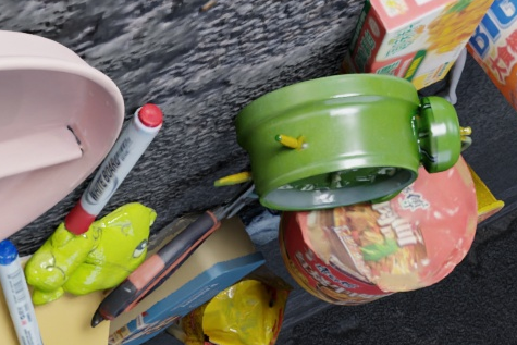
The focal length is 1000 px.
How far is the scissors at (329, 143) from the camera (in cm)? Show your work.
Opposite edges: (239, 144), (419, 144)
Real size parallel to the image plane ~ 14.8 cm
Apparent size = 419 - 239 = 180 px
Depth = focal length * real size / apparent size = 1000 * 14.8 / 180 = 82.2 cm
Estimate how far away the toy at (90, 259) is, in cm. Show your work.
Opposite edges: (24, 271), (149, 234)
Real size parallel to the image plane ~ 8.9 cm
Apparent size = sqrt((149 - 24)**2 + (271 - 234)**2) = 130 px
Depth = focal length * real size / apparent size = 1000 * 8.9 / 130 = 68.5 cm
